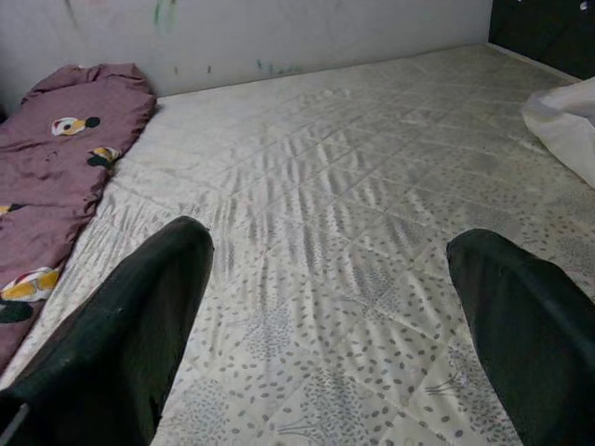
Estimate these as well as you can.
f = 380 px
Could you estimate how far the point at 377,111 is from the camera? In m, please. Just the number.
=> 1.013
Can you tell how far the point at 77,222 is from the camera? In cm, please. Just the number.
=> 75.6
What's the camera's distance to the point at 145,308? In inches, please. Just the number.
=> 2.6
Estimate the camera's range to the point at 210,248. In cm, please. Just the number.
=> 10.2
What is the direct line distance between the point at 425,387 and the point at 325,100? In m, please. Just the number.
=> 0.914
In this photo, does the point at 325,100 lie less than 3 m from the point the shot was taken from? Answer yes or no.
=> yes
